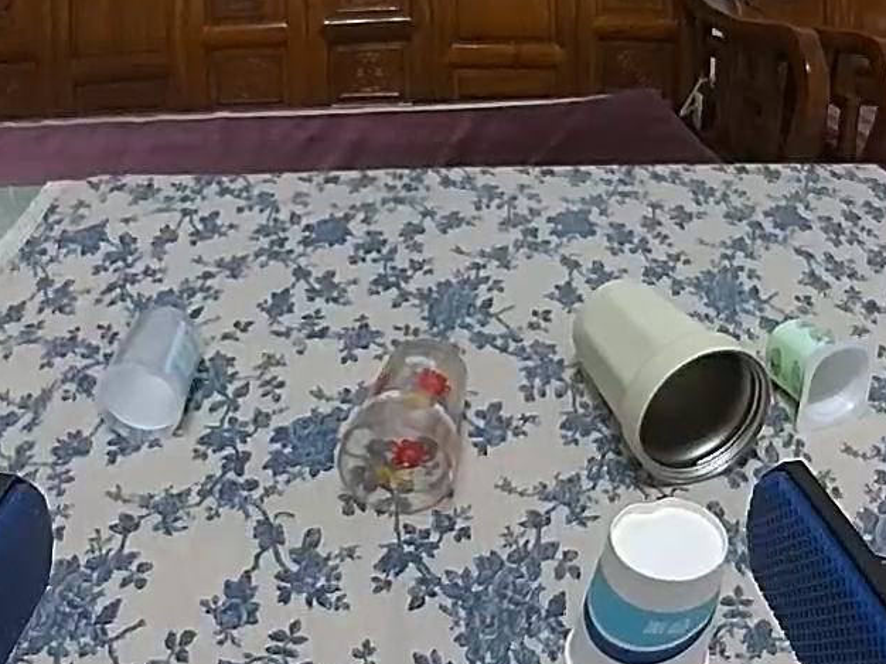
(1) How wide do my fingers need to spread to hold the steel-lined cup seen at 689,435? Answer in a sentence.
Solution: In reality, the steel-lined cup seen at 689,435 is 3.2 in wide.
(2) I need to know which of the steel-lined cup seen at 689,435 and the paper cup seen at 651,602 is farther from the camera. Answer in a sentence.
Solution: Of the two, the steel-lined cup seen at 689,435 and the paper cup seen at 651,602, the farther is the steel-lined cup.
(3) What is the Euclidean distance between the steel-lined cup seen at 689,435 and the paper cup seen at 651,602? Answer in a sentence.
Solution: The 3D distance between the steel-lined cup seen at 689,435 and the paper cup seen at 651,602 comes to 8.0 in.
